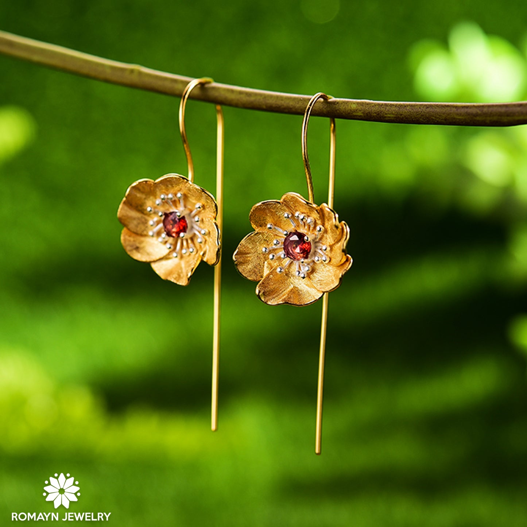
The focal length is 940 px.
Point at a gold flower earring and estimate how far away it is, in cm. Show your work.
Location: (299, 248)
Opposite edges: (309, 101), (317, 452)
Apparent size = √((317 - 309)² + (452 - 101)²) = 351 px
True size ≈ 4.3 cm
Depth = focal length · true size / apparent size = 940 · 4.3 / 351 = 11.5 cm
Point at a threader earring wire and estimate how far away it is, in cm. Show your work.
Location: (331, 205)
Opposite edges: (320, 92), (320, 450)
Apparent size = 450 - 92 = 358 px
True size ≈ 4.5 cm
Depth = focal length · true size / apparent size = 940 · 4.5 / 358 = 11.8 cm
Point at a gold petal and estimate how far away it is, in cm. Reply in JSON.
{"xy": [286, 288], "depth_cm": 11.5}
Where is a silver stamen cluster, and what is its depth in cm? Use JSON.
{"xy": [310, 236], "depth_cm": 11.3}
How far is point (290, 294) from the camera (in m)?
0.115
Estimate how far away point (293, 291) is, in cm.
11.5
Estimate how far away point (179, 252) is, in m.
0.119
